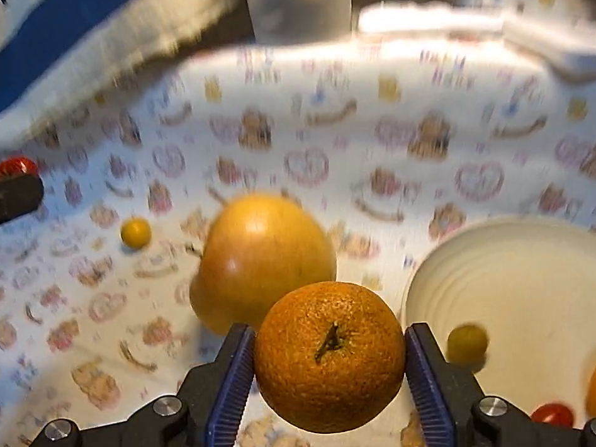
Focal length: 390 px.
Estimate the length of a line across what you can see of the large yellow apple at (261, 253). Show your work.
True size ~ 8.0 cm
Opposite edges: (190, 300), (314, 219)
Apparent size = sqrt((314 - 190)**2 + (300 - 219)**2) = 148 px
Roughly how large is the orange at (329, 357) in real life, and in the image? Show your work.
True size ~ 4.4 cm
Opposite edges: (254, 357), (404, 357)
Apparent size = 404 - 254 = 150 px
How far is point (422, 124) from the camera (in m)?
0.253
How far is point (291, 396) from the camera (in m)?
0.101
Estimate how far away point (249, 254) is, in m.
0.182
